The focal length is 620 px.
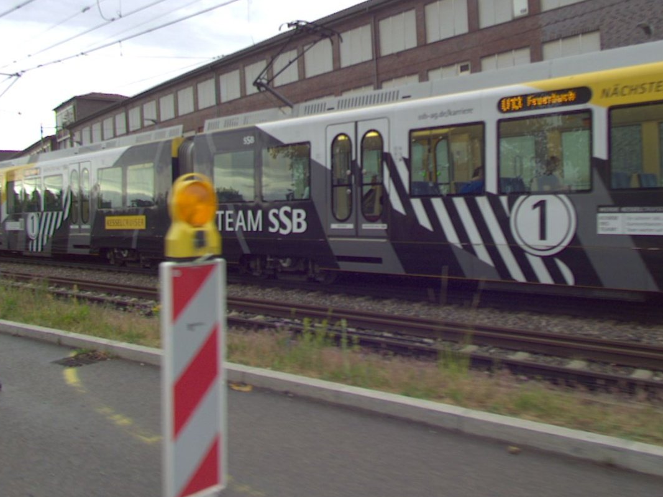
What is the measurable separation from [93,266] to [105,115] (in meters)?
65.9

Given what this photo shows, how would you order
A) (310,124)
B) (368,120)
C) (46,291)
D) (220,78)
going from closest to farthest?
(46,291)
(368,120)
(310,124)
(220,78)

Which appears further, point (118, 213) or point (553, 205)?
point (118, 213)

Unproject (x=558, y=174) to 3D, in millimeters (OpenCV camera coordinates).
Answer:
(3967, -1247, 10634)

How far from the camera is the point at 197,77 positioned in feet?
199

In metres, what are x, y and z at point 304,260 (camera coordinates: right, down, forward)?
(-0.56, 0.24, 12.99)

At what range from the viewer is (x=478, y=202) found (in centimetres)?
979

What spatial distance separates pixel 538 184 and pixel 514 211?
54 cm

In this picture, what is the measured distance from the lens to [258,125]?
43.1 ft

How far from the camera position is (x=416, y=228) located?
10578mm

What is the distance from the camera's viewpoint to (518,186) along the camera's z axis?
9.31 m

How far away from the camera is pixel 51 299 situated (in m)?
9.89

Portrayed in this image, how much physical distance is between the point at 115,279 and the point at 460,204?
8.50 metres

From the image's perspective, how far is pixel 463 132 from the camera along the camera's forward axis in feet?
40.5

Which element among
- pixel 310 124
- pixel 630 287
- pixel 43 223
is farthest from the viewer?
pixel 43 223

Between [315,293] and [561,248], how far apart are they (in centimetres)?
443

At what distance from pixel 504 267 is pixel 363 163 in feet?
10.9

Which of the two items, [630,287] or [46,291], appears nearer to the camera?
[630,287]

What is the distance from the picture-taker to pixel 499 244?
9.52 m

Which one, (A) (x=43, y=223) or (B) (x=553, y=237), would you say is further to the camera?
(A) (x=43, y=223)

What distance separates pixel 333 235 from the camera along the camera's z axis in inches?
468

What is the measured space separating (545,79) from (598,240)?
240cm

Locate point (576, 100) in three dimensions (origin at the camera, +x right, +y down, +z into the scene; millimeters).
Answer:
(3478, -2037, 8579)
